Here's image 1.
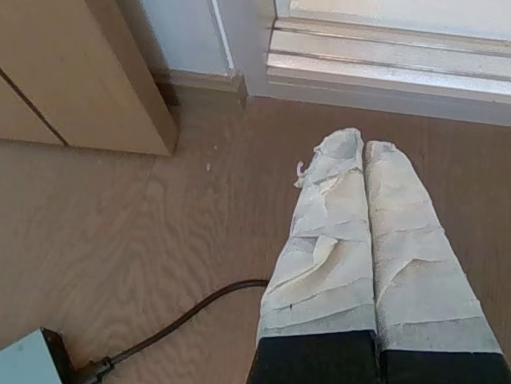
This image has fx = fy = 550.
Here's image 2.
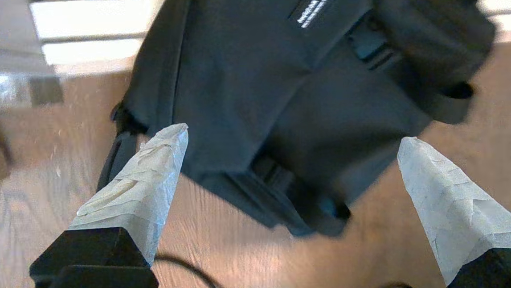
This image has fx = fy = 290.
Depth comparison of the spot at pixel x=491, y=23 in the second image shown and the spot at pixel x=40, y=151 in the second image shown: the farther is the spot at pixel x=40, y=151 in the second image shown.
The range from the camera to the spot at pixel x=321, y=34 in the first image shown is 78 cm.
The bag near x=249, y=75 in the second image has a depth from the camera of 29 cm.
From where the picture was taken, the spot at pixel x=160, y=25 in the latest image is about 30 cm away.
